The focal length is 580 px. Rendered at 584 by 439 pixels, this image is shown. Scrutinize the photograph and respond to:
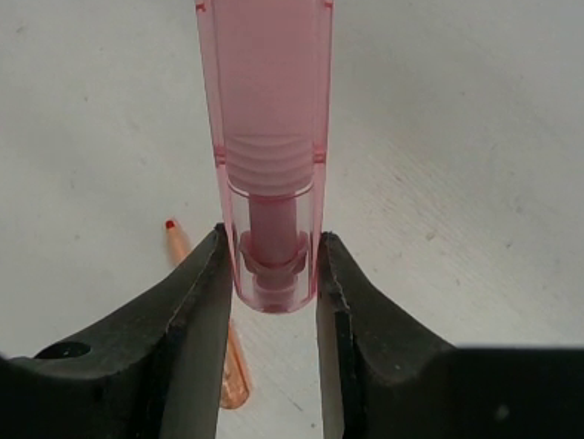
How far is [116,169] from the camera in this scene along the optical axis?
36.8 cm

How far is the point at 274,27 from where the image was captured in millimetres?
108

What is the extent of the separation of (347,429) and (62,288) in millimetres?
336

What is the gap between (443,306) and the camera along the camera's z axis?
35.0cm

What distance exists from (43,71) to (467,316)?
1.018 feet

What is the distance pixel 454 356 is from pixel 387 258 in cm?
32.3

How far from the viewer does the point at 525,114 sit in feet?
1.164

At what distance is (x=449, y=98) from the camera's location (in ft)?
1.176

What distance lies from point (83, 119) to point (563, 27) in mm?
312

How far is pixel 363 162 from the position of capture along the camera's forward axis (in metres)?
0.359

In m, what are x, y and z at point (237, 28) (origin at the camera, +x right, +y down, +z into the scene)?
(-0.010, -0.036, 0.108)

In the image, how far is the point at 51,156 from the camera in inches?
14.62

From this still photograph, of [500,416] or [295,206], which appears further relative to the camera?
[295,206]

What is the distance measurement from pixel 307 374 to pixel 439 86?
194 millimetres

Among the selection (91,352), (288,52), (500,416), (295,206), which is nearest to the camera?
(500,416)

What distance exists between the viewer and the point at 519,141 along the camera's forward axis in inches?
13.93

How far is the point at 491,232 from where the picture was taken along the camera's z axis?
351 millimetres

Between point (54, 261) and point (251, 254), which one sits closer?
point (251, 254)

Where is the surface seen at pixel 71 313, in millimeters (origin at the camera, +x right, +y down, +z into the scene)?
(-136, 58, 363)

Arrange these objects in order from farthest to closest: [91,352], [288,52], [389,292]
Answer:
[389,292]
[288,52]
[91,352]

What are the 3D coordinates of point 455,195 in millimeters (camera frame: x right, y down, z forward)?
(100, -15, 354)

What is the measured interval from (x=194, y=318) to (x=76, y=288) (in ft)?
0.975

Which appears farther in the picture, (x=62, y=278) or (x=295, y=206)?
(x=62, y=278)
